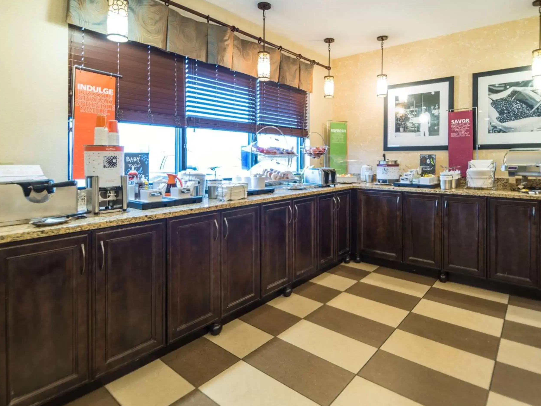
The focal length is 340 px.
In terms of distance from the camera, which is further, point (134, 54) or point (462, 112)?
point (462, 112)

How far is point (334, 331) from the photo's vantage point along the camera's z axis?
248 cm

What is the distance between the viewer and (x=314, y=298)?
10.1ft

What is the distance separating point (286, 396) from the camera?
1837 millimetres

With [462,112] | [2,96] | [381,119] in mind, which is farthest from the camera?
[381,119]

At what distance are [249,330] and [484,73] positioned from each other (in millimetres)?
3617

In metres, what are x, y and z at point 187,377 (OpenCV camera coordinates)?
(-0.48, 1.02, 2.02)

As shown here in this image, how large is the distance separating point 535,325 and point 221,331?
2.39 m

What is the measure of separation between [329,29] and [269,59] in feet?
2.68

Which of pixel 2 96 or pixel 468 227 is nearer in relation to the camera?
pixel 2 96

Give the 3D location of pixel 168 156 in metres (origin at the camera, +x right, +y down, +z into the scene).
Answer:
(-0.89, -0.40, 3.07)

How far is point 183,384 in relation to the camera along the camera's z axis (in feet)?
6.43

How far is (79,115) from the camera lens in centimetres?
239

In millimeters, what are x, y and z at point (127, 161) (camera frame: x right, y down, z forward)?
(-1056, -305, 2609)

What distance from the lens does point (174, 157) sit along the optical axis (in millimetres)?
3118

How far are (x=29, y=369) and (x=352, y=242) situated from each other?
129 inches

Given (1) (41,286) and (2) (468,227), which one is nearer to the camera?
(1) (41,286)

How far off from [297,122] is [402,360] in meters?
3.11

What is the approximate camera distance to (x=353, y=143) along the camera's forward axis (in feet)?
15.7

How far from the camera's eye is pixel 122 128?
2.72 m

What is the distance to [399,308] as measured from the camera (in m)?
2.84

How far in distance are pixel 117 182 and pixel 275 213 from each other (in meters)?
1.28

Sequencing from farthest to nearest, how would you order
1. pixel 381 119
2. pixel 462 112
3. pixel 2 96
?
pixel 381 119 → pixel 462 112 → pixel 2 96
